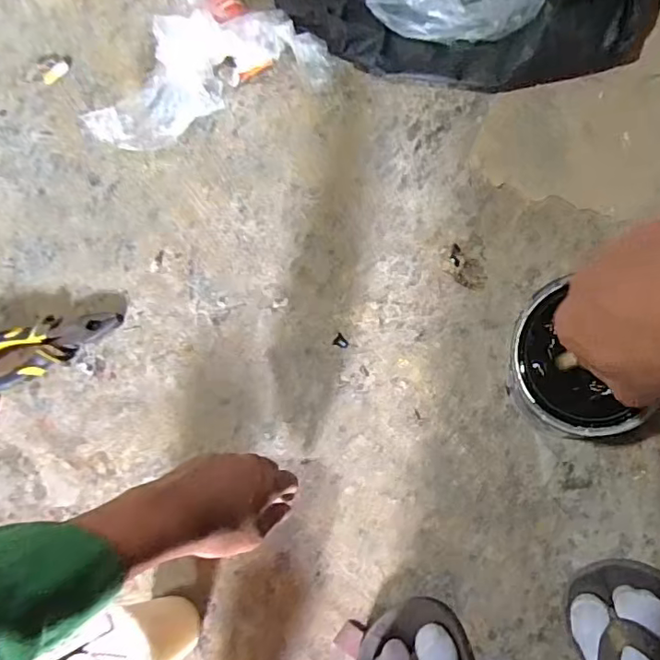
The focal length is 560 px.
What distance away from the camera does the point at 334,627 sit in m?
0.48

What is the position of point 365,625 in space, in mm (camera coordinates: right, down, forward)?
(30, 262, 469)

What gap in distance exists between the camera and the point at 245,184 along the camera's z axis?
0.60 m

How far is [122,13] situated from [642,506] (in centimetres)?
71.9

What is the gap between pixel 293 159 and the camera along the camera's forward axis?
1.941ft

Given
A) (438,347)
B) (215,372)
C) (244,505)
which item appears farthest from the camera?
(215,372)

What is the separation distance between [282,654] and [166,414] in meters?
0.25

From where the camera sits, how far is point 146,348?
0.59 metres

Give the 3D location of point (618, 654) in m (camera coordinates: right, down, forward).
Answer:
(0.218, 0.248, 0.366)

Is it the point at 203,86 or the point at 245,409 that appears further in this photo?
the point at 203,86

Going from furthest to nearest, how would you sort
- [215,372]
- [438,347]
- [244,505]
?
[215,372], [438,347], [244,505]

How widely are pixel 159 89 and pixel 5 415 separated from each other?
1.151 ft

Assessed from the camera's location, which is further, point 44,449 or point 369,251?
point 44,449

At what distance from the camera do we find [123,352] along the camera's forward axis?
598 mm

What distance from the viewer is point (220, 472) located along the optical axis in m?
0.41

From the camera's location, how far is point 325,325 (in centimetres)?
54.1

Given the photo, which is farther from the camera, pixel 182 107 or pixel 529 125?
pixel 182 107

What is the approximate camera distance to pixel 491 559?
1.462 ft

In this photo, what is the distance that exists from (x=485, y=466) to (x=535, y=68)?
0.36m

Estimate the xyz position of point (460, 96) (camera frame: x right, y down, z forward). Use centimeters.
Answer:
(12.8, -21.8, 54.9)

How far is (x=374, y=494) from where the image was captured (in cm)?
49.0

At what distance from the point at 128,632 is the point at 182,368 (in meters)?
0.24

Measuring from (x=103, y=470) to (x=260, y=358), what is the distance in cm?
18.6
